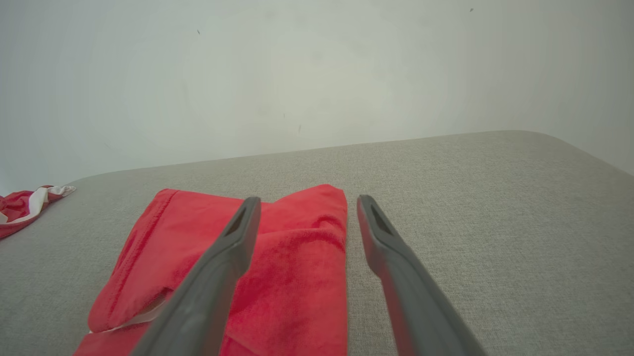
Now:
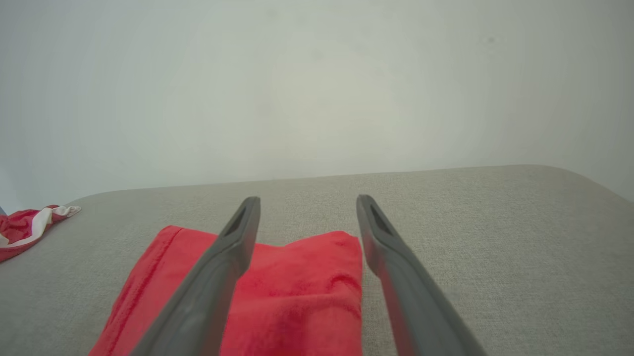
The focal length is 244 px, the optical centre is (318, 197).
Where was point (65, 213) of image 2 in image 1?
[61, 193]
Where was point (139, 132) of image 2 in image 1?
[128, 114]
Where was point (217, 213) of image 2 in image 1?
[211, 183]
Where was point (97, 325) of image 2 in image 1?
[103, 280]
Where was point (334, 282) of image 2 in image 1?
[320, 221]
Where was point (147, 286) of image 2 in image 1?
[149, 238]
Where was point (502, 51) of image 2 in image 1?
[482, 21]
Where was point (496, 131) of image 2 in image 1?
[478, 101]
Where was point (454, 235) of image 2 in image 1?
[432, 188]
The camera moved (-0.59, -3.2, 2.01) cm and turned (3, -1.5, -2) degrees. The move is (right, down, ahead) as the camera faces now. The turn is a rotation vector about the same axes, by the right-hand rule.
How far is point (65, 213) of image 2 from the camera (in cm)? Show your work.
Same point in image 1: (61, 193)
Lens distortion: too large to triangulate
Depth ≈ 43.7 cm
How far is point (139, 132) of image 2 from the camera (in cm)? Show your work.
Same point in image 1: (128, 114)
Lens distortion: small
Corrected for the turn = (128, 114) rotated by (-3, 1.5, 2) degrees = (144, 123)
Shift in y = 123 − 132 = -9 px, too small to triangulate
Depth ≈ 65.1 cm
